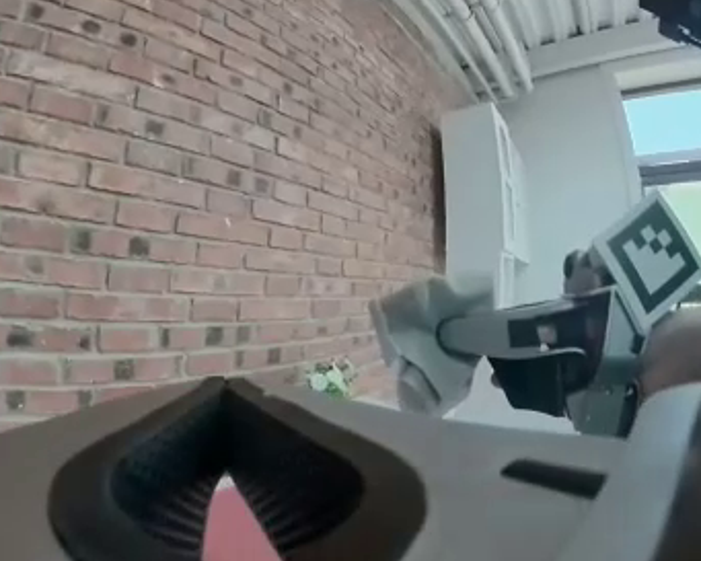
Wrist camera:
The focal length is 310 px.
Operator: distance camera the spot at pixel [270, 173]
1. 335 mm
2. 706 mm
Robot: 2. 706 mm
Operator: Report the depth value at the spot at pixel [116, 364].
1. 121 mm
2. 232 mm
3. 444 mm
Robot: 3. 444 mm
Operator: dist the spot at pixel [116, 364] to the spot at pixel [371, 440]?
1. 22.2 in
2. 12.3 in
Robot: 1. 22.2 in
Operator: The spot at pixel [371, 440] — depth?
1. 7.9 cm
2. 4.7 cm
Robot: 1. 7.9 cm
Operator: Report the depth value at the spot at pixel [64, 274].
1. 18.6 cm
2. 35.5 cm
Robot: 2. 35.5 cm
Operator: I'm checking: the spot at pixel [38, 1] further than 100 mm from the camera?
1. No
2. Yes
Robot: 2. Yes
